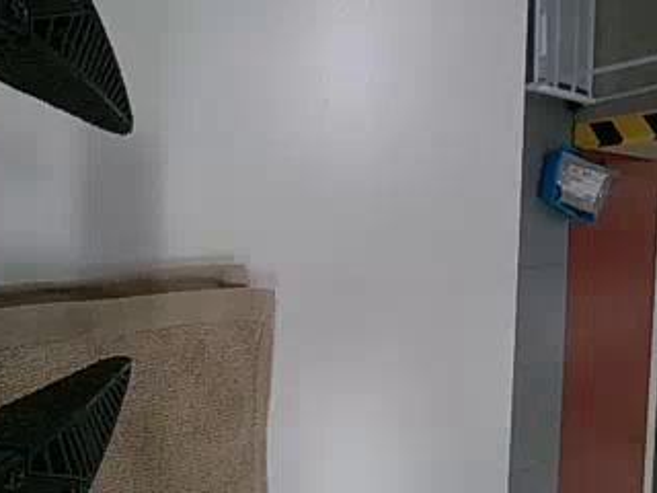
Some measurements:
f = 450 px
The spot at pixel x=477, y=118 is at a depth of 34 cm.
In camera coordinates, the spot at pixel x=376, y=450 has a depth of 30 cm.
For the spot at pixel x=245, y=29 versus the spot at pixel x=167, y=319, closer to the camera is the spot at pixel x=167, y=319.
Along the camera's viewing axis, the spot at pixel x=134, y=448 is 20 cm out.
